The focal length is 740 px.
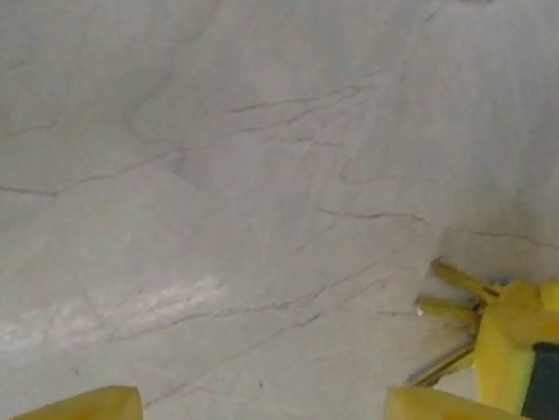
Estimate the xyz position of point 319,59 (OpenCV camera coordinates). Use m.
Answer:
(0.008, -0.031, 0.150)

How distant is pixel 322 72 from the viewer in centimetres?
15.1

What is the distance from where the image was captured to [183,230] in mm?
144

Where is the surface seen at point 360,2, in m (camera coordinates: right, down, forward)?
(0.017, -0.043, 0.151)

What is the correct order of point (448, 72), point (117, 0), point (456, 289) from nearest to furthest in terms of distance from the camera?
point (117, 0) < point (448, 72) < point (456, 289)

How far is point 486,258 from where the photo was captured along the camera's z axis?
193 millimetres

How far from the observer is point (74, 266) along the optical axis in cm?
13.4

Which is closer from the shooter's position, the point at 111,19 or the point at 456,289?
the point at 111,19

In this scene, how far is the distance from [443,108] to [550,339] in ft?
0.182

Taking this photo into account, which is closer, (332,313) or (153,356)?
(153,356)

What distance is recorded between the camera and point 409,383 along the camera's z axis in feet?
0.625

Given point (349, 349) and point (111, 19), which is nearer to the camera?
point (111, 19)

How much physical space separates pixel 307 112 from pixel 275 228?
25mm

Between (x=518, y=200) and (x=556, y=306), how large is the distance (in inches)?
1.16

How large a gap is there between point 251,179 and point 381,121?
0.111 ft

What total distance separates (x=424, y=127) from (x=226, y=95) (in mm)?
52

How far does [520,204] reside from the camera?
194mm

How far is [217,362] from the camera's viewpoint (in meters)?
0.157

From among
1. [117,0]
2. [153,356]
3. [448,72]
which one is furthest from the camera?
[448,72]

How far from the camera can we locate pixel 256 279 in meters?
0.157

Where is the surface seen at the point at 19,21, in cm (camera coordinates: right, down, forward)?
(-4.2, -3.1, 11.7)

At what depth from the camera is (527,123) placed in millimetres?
187

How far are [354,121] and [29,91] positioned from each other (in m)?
0.069
